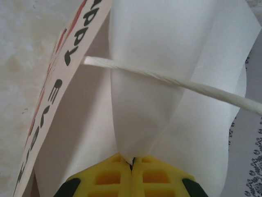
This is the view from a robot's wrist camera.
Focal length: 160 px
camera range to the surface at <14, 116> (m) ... 0.277
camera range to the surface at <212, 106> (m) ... 0.109
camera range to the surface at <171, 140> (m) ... 0.102
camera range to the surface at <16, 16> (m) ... 0.262
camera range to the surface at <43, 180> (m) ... 0.126
